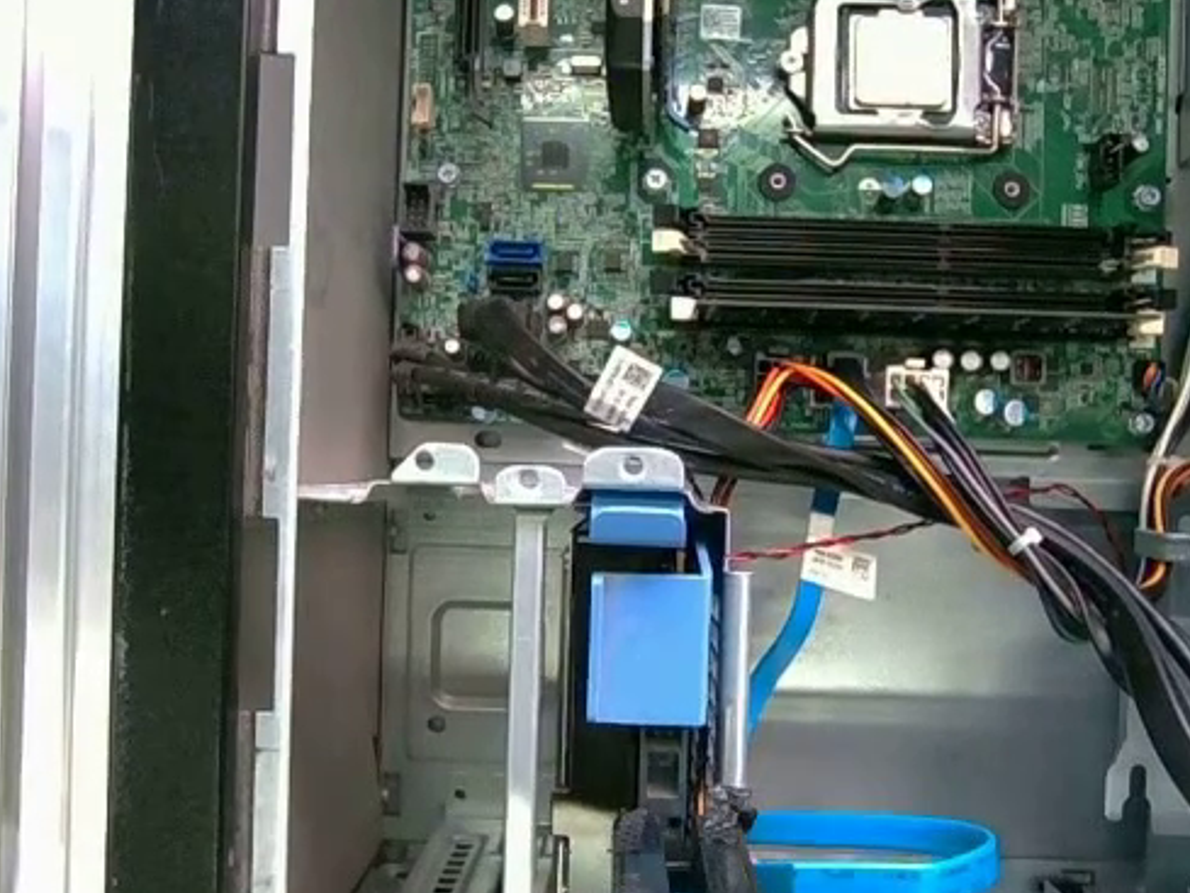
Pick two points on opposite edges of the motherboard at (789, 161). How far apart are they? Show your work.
True size ≈ 24.3 cm
Endpoints: (405, 159), (1167, 164)
Size in the image = sqrt((1167 - 405)^2 + (164 - 159)^2) = 762 px
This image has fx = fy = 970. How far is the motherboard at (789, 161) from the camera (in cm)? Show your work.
Distance from the camera = focal length * true size / size in the image = 970 * 24.3 / 762 = 30.9 cm
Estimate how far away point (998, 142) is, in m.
0.30
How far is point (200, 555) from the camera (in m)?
0.15
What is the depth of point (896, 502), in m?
0.26
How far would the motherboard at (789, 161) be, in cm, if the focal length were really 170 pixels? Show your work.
Distance from the camera = focal length * true size / size in the image = 170 * 24.3 / 762 = 5.4 cm
